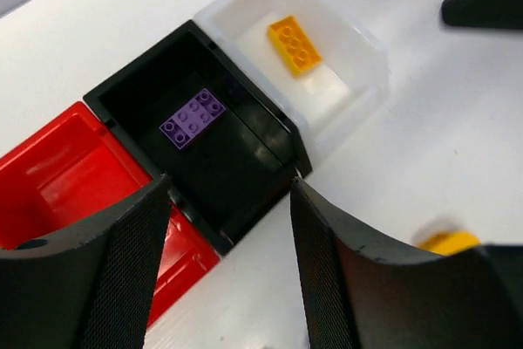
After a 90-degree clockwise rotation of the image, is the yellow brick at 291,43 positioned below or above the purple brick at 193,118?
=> below
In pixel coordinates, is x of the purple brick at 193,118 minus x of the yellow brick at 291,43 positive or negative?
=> negative
